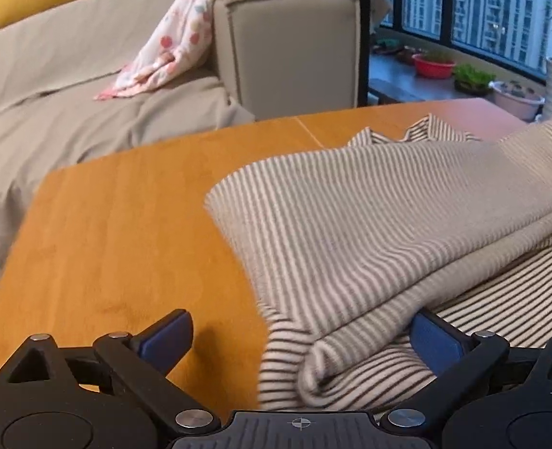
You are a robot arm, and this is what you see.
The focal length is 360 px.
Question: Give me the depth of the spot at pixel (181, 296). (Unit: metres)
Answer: 0.184 metres

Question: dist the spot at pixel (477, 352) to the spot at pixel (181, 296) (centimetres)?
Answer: 14.7 centimetres

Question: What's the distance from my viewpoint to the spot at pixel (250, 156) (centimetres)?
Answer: 29.8 centimetres

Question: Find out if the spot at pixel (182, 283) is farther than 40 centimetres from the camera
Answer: Nope

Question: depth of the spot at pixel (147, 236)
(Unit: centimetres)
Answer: 22.5 centimetres

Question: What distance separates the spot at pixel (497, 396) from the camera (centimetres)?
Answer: 5.8 centimetres

